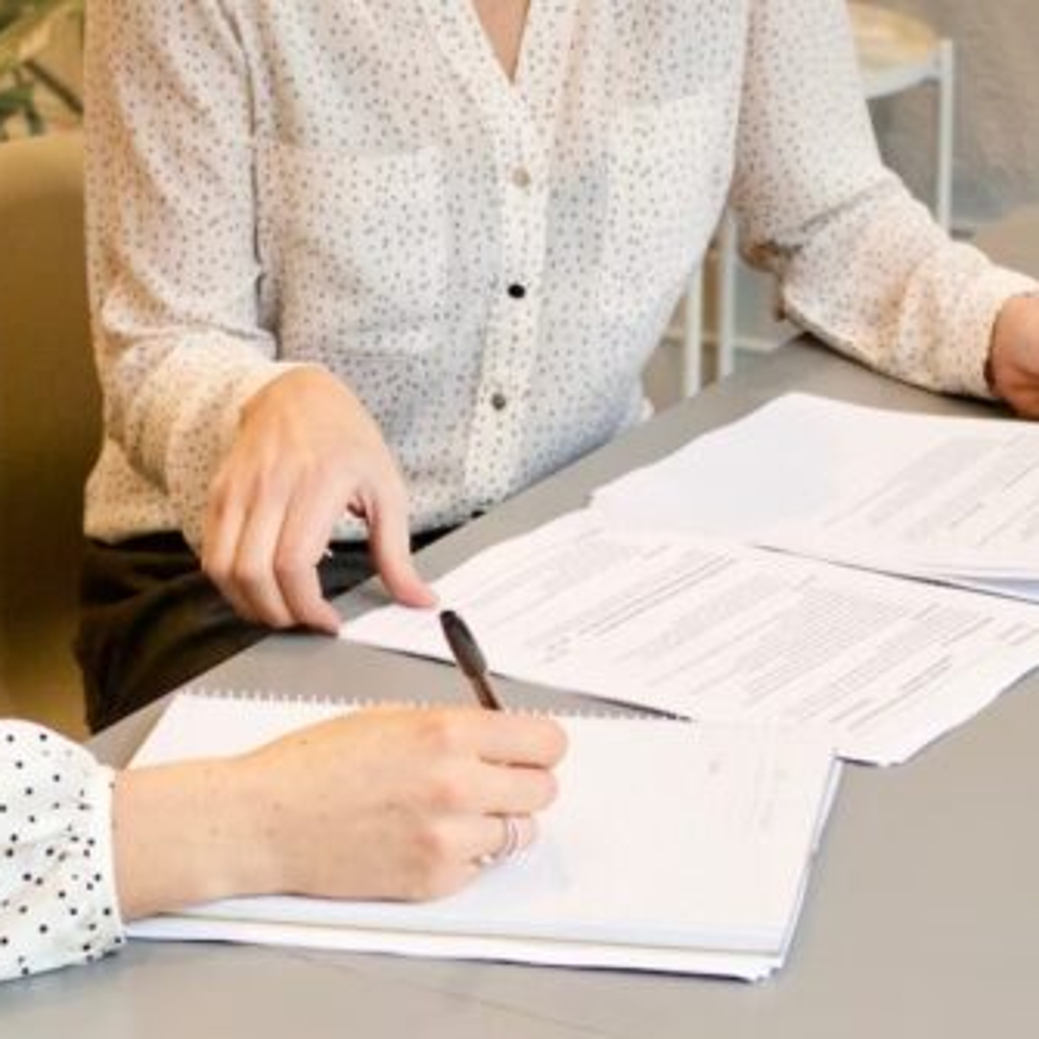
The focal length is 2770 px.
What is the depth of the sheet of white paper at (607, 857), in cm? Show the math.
Opposite edges: (130, 759), (832, 808)
True span ≈ 26.1 cm
Span in pixels = √((832 − 130)² + (808 − 759)²) = 704 px
Depth = focal length × true span / span in pixels = 2770 × 26.1 / 704 = 102.7 cm
